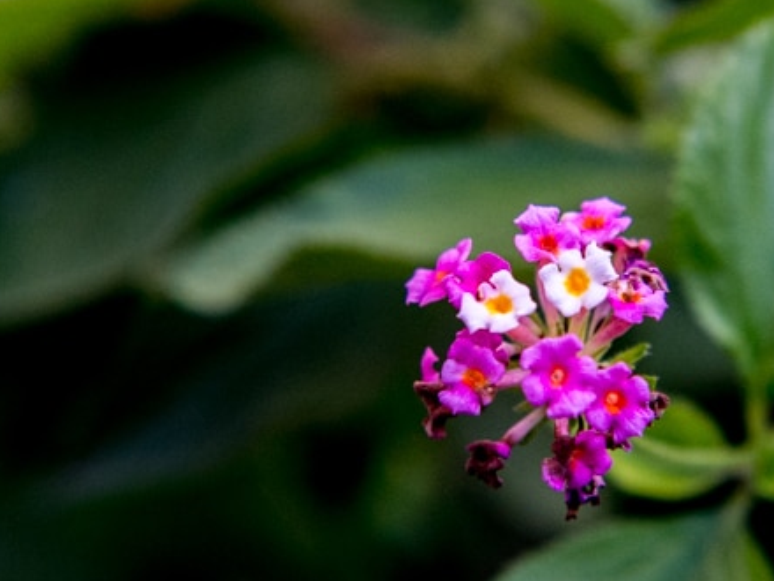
Range to the green leaf near column 412, row 212?
It's about 22.0 centimeters away.
Q: distance between the point at column 27, row 543 and the green leaf near column 412, row 212?
approx 11.1 centimeters
I want to know how far the point at column 118, row 178 is from the point at column 50, row 425.
The distance is about 3.8 centimeters.
What's the distance to the point at column 118, row 178 from the camera position?
Depth: 28.3 centimeters.
From the camera's point of view, which is nearer: the point at column 727, row 578 or the point at column 27, row 543?
the point at column 727, row 578
I'd like the distance from the camera to the point at column 50, row 425.
Depth: 28.4 centimeters.
